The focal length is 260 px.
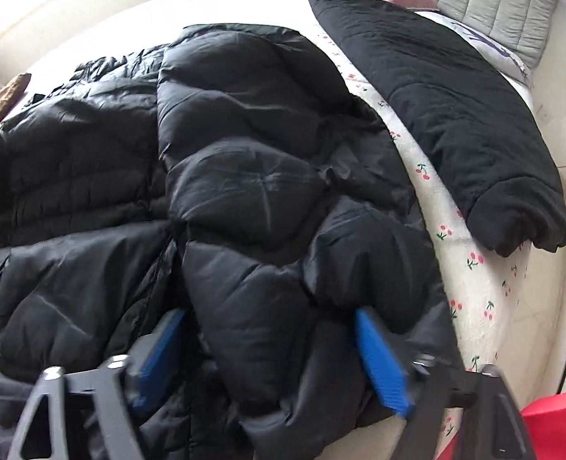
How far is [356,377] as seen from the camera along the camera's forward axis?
84 mm

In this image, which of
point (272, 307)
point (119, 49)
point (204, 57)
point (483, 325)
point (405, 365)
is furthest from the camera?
point (119, 49)

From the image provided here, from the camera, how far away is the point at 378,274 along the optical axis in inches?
3.96

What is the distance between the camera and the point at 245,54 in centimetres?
14.8

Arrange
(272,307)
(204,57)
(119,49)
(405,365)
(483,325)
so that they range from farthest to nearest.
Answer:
(119,49) > (204,57) > (483,325) > (272,307) > (405,365)

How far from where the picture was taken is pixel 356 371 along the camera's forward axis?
86 millimetres

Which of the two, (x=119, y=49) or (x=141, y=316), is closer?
(x=141, y=316)

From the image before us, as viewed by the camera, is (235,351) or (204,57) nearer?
(235,351)

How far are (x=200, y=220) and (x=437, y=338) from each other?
0.12 m

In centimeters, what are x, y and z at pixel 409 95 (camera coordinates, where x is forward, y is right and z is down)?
(16.7, 10.2, -10.9)

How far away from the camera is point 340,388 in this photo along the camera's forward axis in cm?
7.9

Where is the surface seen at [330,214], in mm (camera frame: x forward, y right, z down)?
(114, 21, -7)

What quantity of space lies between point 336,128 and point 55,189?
20.8cm

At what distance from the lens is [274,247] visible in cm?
10.5

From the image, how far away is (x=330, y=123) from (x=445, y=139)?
0.09 metres

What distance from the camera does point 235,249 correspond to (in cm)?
10.0

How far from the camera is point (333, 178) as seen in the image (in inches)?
5.48

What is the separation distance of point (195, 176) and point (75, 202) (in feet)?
0.31

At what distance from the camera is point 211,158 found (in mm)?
110

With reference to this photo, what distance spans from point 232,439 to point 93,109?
0.20 metres

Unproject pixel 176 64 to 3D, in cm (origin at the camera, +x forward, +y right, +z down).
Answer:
(13.8, -7.2, -11.6)

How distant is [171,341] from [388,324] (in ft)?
0.29

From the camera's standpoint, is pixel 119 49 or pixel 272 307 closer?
pixel 272 307
